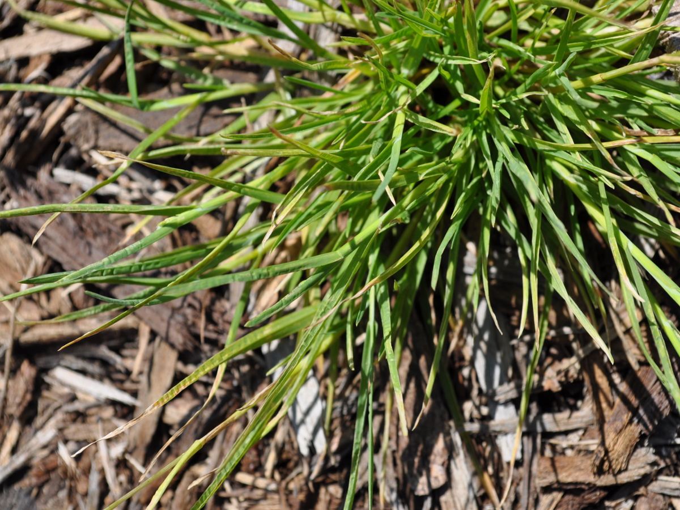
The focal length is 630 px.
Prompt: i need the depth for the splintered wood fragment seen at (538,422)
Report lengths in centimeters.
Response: It's 26.2 cm away.

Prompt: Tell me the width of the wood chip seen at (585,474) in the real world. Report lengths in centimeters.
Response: Just about 1.2 cm.

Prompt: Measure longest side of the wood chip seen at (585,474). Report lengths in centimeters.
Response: It's 4.9 cm long.

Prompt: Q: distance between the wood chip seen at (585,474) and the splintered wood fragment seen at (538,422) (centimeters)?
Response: Best guess: 2.6 cm.

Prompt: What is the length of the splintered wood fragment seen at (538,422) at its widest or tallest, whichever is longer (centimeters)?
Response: Maybe 5.3 cm.

